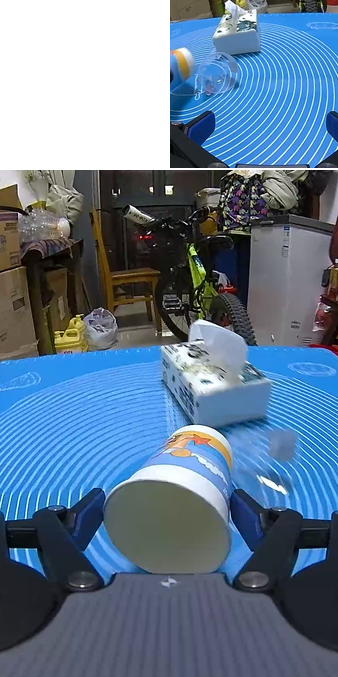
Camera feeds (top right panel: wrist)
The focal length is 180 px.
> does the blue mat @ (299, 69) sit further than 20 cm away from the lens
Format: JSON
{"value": true}
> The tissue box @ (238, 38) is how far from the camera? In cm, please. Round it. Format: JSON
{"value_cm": 36}
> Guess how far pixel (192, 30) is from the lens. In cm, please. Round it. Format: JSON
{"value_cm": 56}
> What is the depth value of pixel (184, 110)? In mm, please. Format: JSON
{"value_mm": 282}
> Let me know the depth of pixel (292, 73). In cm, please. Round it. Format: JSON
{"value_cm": 31}
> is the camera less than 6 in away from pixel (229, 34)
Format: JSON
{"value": false}
